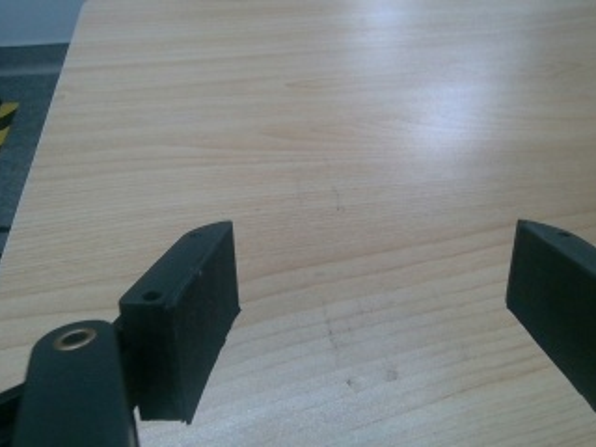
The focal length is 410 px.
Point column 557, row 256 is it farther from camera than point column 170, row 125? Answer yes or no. no
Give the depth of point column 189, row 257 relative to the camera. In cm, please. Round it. 8 cm
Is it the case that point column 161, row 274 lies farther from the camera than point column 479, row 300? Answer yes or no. no
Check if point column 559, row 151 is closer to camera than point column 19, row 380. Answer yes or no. no
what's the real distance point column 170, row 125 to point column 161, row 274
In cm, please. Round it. 22 cm
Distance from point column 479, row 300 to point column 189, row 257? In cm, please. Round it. 16 cm
